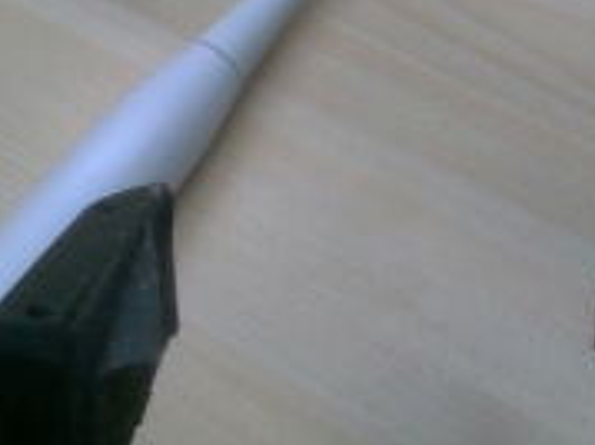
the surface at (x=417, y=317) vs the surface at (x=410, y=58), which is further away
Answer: The surface at (x=410, y=58)
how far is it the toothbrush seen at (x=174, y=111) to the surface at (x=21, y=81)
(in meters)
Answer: 0.056 meters
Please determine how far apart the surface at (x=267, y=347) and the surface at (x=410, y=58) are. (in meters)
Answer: 0.084 meters
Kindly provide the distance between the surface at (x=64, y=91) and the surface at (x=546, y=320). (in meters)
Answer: 0.134 meters
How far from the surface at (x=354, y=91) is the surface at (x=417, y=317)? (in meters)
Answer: 0.061 meters
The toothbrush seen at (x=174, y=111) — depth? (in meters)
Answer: 0.166 meters
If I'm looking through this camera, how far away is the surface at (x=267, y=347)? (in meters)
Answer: 0.163 meters
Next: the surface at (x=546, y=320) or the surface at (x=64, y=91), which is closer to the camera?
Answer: The surface at (x=546, y=320)
